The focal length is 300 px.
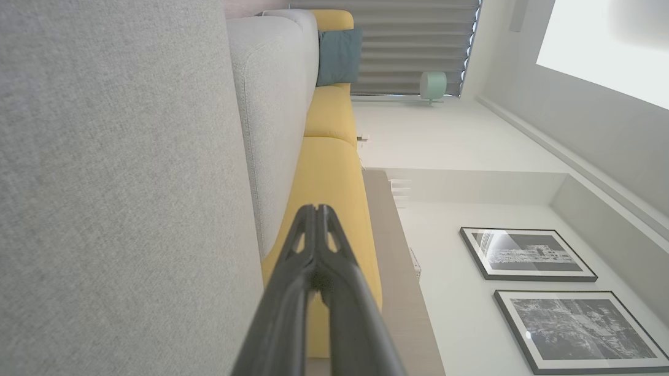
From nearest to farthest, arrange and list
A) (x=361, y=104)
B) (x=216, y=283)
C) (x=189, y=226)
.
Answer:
(x=189, y=226) < (x=216, y=283) < (x=361, y=104)

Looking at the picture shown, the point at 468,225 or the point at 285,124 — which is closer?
the point at 285,124

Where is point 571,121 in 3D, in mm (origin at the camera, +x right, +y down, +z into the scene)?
(1839, -522, 2401)

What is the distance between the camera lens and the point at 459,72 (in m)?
3.620

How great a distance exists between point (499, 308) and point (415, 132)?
64.86 inches

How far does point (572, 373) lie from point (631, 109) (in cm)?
169.8

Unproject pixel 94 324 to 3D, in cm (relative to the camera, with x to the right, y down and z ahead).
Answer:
(-13.0, 7.5, 15.0)

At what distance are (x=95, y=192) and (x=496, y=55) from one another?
413.2 cm

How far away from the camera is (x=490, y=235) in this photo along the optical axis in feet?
6.297

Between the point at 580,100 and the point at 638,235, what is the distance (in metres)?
1.165

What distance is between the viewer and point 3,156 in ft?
0.337

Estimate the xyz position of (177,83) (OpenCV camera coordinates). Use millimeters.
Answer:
(-123, -82, 225)

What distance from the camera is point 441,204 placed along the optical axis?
2.255 meters

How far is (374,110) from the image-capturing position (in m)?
3.235

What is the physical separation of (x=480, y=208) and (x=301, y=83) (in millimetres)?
1676

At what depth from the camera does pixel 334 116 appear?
2036mm

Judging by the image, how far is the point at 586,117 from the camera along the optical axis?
2.258 m

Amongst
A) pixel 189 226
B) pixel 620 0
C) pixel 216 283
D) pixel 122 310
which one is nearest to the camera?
pixel 122 310

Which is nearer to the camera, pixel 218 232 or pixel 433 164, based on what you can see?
pixel 218 232

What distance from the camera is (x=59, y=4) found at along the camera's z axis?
0.122 meters

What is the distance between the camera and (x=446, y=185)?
2.203 meters

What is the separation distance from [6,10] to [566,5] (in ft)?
11.423

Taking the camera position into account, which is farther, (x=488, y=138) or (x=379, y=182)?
(x=488, y=138)
